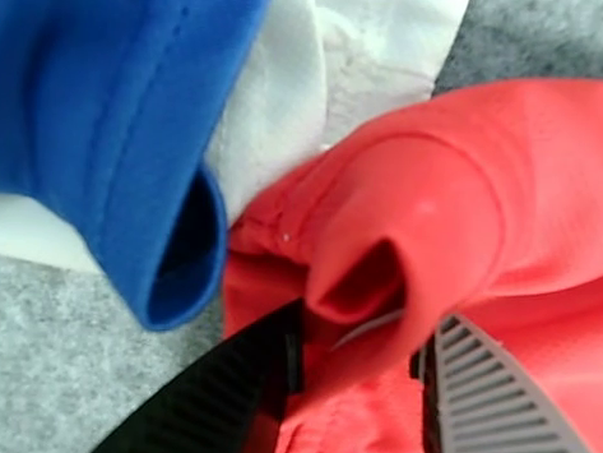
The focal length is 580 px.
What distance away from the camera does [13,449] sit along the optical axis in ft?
0.476

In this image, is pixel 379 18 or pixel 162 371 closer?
pixel 379 18

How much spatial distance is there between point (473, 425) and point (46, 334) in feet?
0.306

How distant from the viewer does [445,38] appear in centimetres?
9.8

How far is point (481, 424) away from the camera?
8.6 centimetres

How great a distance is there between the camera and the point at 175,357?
0.131m

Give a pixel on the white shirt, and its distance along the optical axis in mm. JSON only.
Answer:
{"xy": [309, 66], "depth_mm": 98}

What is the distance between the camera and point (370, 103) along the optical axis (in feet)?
0.343

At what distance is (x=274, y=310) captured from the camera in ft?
0.391

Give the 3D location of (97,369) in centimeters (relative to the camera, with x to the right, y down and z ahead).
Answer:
(-4.6, 3.2, 13.4)

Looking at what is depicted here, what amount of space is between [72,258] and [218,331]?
3.5 centimetres

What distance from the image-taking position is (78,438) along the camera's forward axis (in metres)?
0.143

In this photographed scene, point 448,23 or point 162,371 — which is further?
point 162,371

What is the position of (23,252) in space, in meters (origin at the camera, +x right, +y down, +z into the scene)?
(-0.050, 0.005, 0.107)

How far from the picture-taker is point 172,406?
0.306 ft

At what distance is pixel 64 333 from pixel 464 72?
3.93 inches
